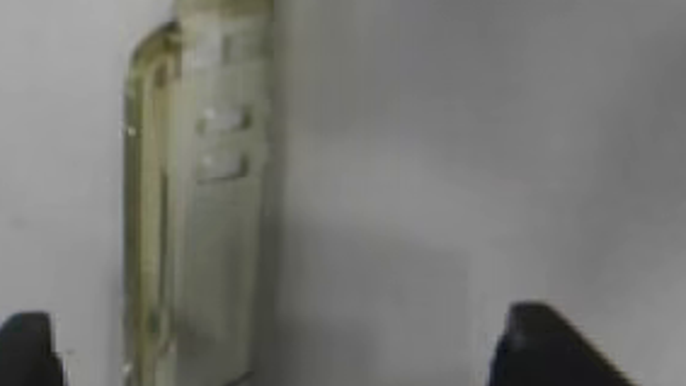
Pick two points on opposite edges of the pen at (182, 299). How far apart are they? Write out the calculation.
True size ≈ 1.5 cm
Edge pixels: (122, 299), (258, 299)
Size in pixels = 258 - 122 = 136 px
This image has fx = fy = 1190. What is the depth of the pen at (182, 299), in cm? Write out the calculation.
Distance from the camera = focal length × true size / size in pixels = 1190 × 1.5 / 136 = 13.1 cm
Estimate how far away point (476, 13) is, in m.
0.126
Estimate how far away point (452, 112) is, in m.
0.129
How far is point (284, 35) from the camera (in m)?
0.129
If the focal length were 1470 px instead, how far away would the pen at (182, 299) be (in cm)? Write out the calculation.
Distance from the camera = focal length × true size / size in pixels = 1470 × 1.5 / 136 = 16.2 cm
